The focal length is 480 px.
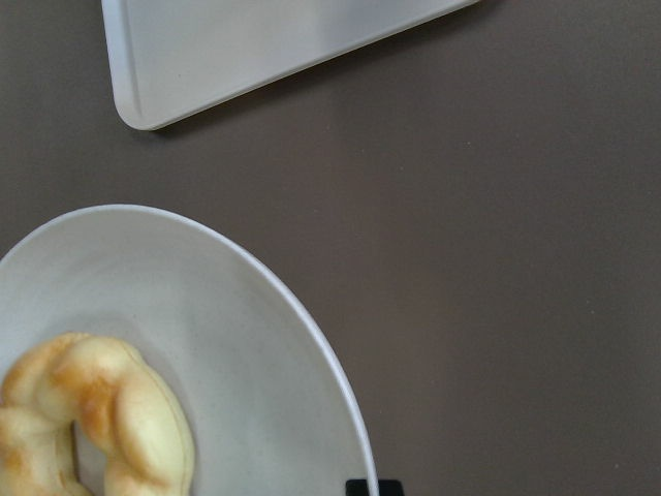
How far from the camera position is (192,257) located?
172 millimetres

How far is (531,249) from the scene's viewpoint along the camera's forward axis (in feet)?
0.86

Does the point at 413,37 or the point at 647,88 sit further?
the point at 413,37

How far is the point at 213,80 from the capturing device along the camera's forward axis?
0.35m

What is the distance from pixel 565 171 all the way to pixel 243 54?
227mm

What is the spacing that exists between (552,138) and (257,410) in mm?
209

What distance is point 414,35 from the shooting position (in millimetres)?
294

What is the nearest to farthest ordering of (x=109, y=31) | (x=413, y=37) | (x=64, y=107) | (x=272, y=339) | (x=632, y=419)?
(x=272, y=339), (x=632, y=419), (x=413, y=37), (x=109, y=31), (x=64, y=107)

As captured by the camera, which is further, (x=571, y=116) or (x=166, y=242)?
(x=571, y=116)

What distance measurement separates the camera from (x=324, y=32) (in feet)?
1.03

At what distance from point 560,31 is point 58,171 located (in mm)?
399

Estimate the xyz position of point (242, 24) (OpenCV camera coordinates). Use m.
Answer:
(-0.064, -0.159, 0.342)

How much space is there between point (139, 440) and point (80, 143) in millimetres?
327

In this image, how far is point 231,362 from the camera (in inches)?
6.79

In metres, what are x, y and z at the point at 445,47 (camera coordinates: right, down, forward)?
(0.068, -0.120, 0.286)

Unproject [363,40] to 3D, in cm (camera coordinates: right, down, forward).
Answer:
(1.9, -12.7, 29.6)

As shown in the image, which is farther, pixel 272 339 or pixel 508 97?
pixel 508 97

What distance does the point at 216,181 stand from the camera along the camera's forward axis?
1.145 feet

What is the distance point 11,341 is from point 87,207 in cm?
23.0

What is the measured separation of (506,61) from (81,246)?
0.24 metres

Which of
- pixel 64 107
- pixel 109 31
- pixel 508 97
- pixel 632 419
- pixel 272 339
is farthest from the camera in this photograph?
pixel 64 107

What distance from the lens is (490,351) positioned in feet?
0.89

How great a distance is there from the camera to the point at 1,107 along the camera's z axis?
0.45m
